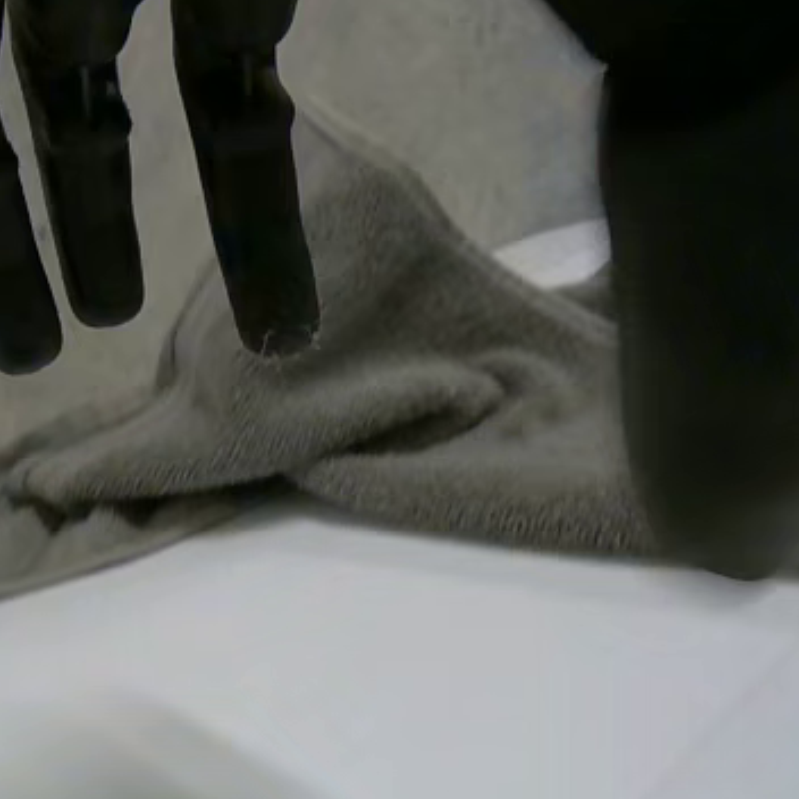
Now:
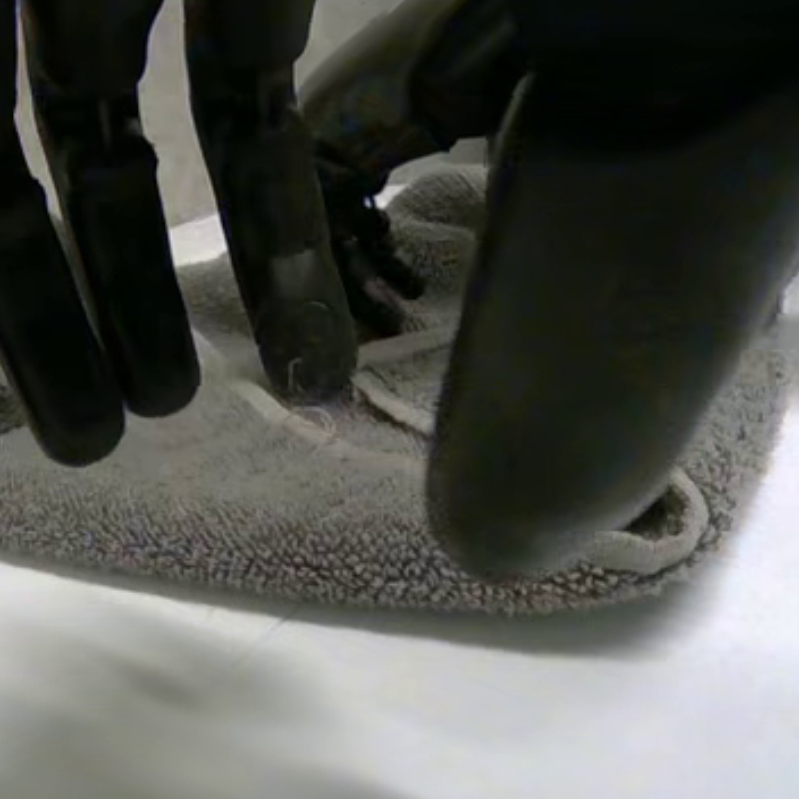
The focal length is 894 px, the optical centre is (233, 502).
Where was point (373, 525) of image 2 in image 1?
out of view
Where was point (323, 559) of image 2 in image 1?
out of view
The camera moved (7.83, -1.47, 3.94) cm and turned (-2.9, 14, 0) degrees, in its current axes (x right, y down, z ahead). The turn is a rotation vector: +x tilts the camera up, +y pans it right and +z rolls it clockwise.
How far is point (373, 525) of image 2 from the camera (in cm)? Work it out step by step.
Same point in image 1: out of view, so can't triangulate
Depth ≈ 20.1 cm
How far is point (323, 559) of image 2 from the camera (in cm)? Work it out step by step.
Same point in image 1: out of view, so can't triangulate
Depth ≈ 20.2 cm
